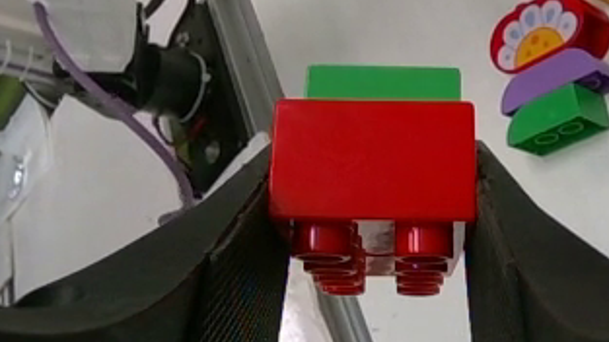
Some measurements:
Input: Swiping on a touchscreen showing this image from the red lego at pixel <370, 177> straight over to the green lego at pixel <561, 119>, would the swipe go left or right?
Output: right
Input: If the image is given a quarter turn counterclockwise, would the green lego at pixel <561, 119> end up above or below the red lego at pixel <370, 177>?
Output: above
